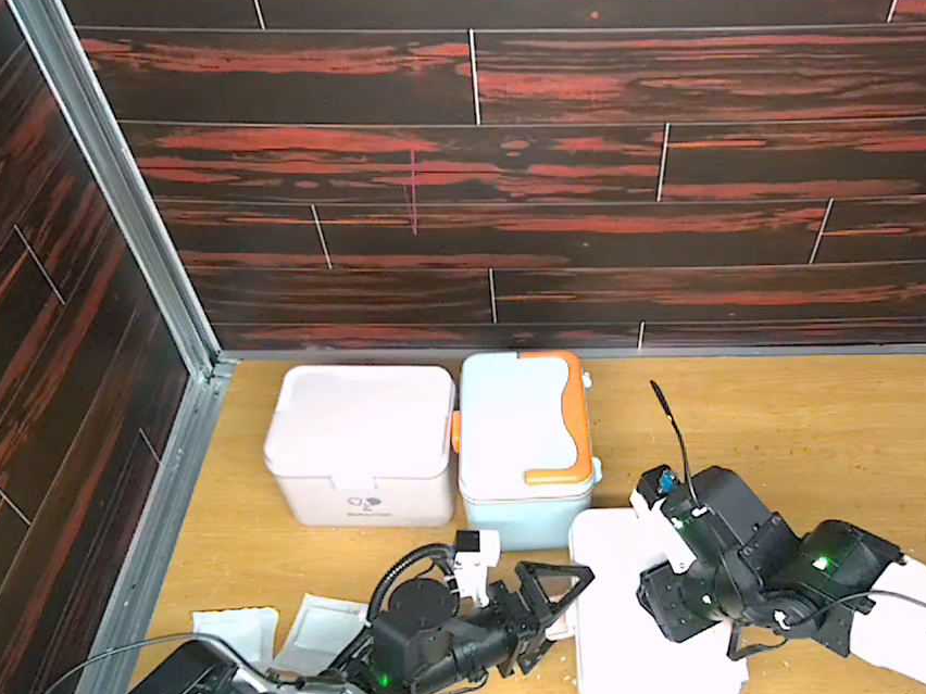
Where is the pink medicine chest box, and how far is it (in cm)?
(348, 446), 93.1 cm
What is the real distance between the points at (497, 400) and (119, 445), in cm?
49.8
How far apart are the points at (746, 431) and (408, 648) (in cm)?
64.3
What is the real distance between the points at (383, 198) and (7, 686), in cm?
69.3
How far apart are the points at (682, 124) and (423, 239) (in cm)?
36.9
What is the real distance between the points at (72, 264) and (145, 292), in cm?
18.2
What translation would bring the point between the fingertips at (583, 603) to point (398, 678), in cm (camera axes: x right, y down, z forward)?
-16.7, 3.5, -13.8
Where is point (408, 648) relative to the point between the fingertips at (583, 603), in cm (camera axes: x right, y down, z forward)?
-15.2, 0.1, -17.0
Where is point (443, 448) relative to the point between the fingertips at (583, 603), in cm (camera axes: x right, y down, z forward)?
-15.9, -15.9, 10.6
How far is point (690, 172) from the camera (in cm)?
99.3
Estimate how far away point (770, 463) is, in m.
1.101
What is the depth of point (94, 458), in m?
0.977
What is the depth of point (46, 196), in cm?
88.7
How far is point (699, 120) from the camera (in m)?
0.943
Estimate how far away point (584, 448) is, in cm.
92.2
